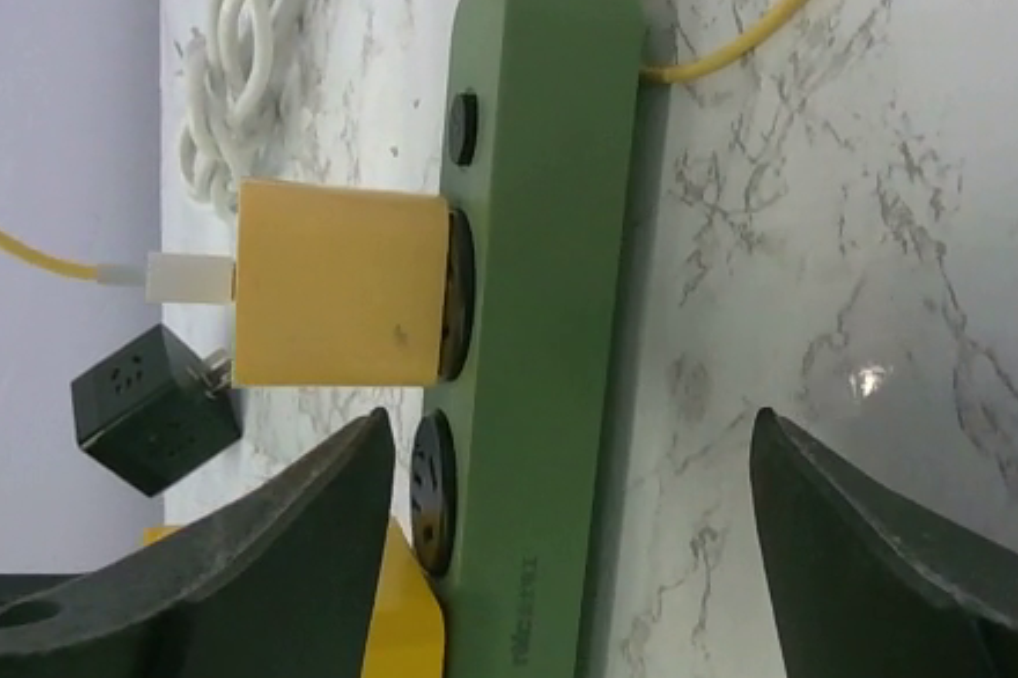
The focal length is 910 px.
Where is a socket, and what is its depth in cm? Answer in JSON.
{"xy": [153, 408], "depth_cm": 46.5}
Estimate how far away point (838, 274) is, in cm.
14.9
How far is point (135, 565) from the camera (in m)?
0.088
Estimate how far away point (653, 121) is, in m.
0.190
